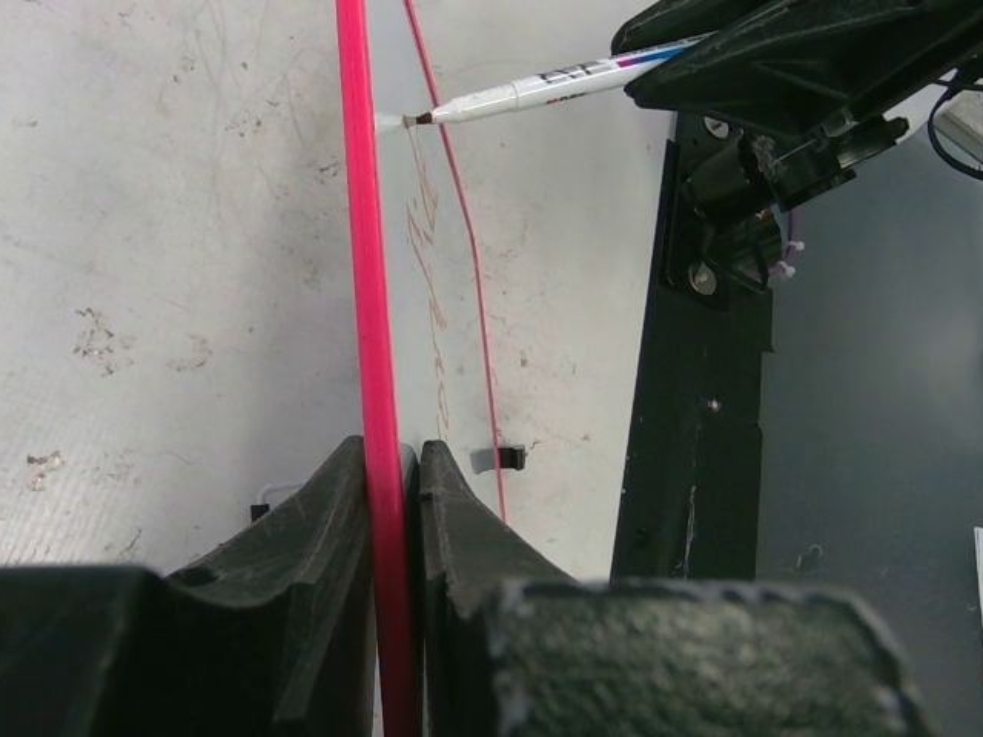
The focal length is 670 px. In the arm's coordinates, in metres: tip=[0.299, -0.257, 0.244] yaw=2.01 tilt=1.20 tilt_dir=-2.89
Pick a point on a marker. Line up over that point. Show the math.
Marker: pixel (602, 76)
Going straight down, the gripper lands at: (228, 515)
Offset right in the picture ≈ 0.076 m
Offset up in the picture ≈ 0.134 m
Picture right, in the arm's axes = (cos(yaw), sin(yaw)) = (cos(2.01), sin(2.01)) = (-0.425, 0.905)
Picture up, in the arm's axes = (-sin(yaw), cos(yaw)) = (-0.905, -0.425)
Move = offset right × picture right + offset up × picture up = 0.076 × (-0.425, 0.905) + 0.134 × (-0.905, -0.425) = (-0.154, 0.012) m
New position = tip + move = (0.299, -0.257) + (-0.154, 0.012) = (0.145, -0.245) m
Length of the move = √((-0.154)² + 0.012²) = 0.154 m
Lined up before the move (within 0.02 m)? 0.154 ≥ 0.02, so no
